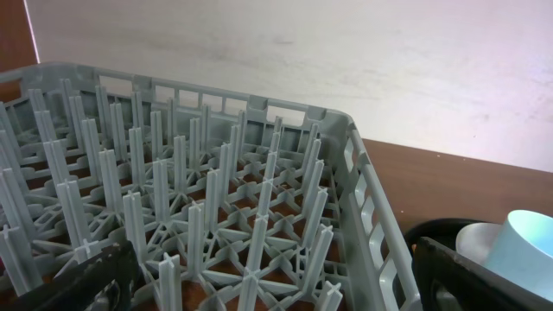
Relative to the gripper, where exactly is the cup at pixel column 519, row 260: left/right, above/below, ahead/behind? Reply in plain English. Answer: Measured from the fingertips in the gripper frame, the cup at pixel column 519, row 260 lies 9.0 inches to the right, 5.1 inches down and 4.8 inches forward.
